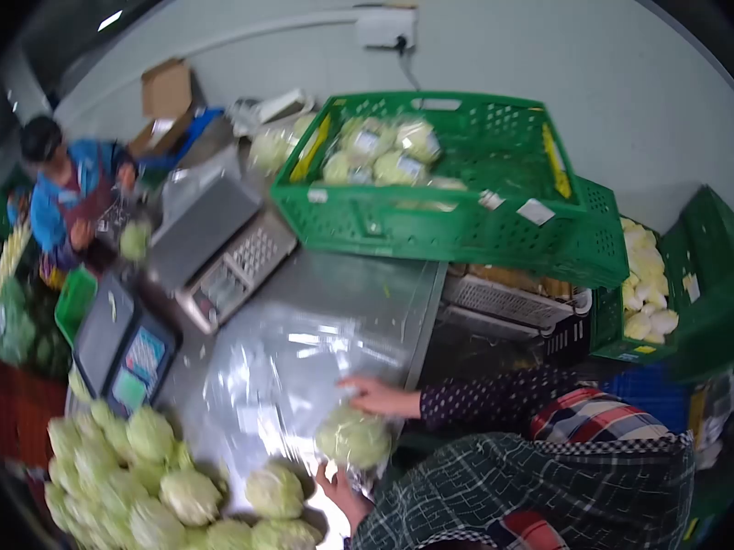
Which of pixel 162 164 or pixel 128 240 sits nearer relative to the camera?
pixel 128 240

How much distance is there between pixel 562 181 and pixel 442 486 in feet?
1.88

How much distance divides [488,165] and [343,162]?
43.1 centimetres

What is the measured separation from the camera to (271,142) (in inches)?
30.37

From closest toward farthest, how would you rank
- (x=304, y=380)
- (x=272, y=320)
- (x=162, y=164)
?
(x=304, y=380) < (x=272, y=320) < (x=162, y=164)

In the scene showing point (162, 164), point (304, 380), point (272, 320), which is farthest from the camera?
point (162, 164)

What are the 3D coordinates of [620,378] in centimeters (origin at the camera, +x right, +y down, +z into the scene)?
(153.2, 65.5, 109.6)

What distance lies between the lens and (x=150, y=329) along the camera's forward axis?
0.57m

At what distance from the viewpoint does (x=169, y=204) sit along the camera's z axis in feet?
2.76

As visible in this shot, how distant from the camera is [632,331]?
0.67m

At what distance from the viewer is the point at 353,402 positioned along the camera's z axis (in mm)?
456

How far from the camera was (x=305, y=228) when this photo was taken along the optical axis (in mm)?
643

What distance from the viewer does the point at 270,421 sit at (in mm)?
514

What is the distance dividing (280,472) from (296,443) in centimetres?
8.5

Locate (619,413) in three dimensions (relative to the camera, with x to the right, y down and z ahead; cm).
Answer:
(20.5, 11.7, 13.7)

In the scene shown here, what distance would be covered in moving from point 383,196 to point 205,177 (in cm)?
77.0

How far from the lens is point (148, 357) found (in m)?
0.54

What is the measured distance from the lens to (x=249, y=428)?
512 millimetres

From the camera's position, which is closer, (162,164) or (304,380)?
(304,380)

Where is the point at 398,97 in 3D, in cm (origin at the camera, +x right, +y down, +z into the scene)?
(8.3, -48.2, 65.5)

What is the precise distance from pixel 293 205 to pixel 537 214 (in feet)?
1.56

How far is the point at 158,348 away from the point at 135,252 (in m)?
0.36
